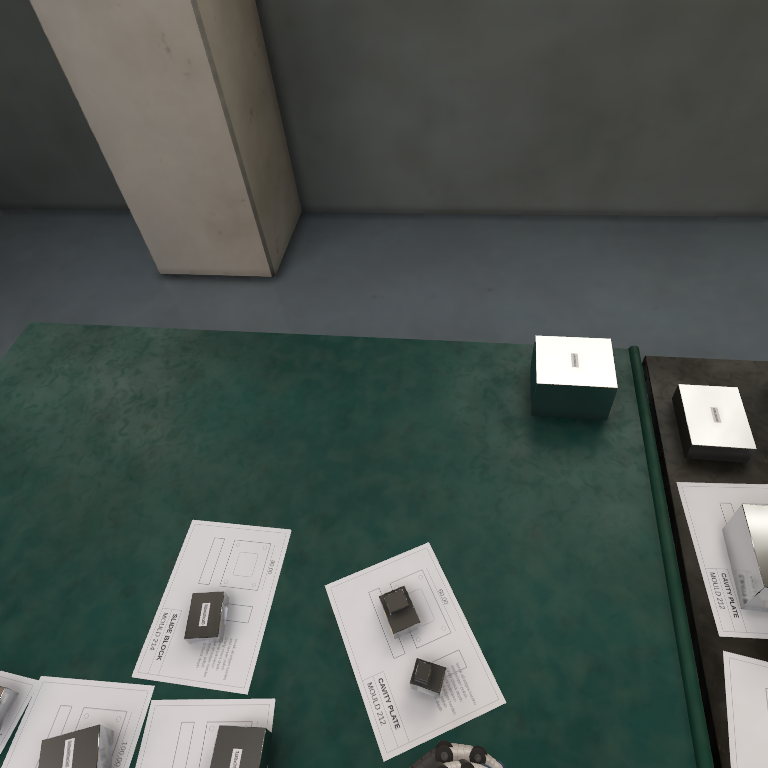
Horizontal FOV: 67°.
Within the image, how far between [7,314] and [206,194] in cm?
84.8

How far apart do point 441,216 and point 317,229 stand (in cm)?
45.9

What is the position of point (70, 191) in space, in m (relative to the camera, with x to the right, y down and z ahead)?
(-1.249, -0.767, 2.327)

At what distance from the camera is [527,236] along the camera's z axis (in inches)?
79.64

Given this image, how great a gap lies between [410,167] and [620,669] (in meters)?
1.657

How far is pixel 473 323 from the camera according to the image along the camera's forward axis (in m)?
1.769

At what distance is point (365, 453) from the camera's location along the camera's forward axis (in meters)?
1.257

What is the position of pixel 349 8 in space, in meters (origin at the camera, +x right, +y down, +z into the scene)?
(-0.099, -1.081, 1.682)

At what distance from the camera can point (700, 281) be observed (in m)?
1.803

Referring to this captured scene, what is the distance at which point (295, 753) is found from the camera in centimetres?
90.7

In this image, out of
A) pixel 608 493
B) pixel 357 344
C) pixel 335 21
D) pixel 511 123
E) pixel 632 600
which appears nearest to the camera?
pixel 632 600

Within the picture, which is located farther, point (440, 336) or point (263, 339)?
point (440, 336)

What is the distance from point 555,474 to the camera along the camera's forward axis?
46.63 inches

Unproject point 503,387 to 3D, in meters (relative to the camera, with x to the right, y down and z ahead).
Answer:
(0.275, 0.008, 1.342)

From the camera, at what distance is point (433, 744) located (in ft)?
2.949

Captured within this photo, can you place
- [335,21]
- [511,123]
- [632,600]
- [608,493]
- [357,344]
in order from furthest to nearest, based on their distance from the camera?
1. [511,123]
2. [335,21]
3. [357,344]
4. [608,493]
5. [632,600]

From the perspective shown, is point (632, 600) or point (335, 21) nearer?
point (632, 600)

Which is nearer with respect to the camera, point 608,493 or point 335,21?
point 608,493

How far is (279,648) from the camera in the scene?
1.011 m

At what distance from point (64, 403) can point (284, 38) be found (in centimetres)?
124.3

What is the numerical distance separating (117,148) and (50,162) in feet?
2.494

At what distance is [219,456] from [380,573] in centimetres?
45.2

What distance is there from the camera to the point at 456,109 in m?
1.857
